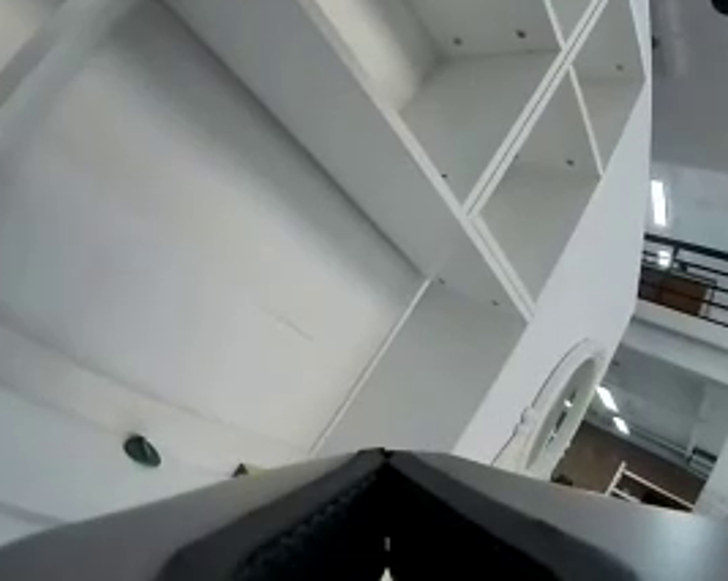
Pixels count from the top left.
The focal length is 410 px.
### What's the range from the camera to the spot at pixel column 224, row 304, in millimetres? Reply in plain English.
Roughly 595 mm.

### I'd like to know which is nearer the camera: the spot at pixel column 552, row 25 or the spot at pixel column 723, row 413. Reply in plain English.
It's the spot at pixel column 552, row 25.

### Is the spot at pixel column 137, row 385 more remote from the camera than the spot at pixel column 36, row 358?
yep

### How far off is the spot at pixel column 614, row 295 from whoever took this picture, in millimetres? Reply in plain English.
1721 mm from the camera.

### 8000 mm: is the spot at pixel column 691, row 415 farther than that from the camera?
nope

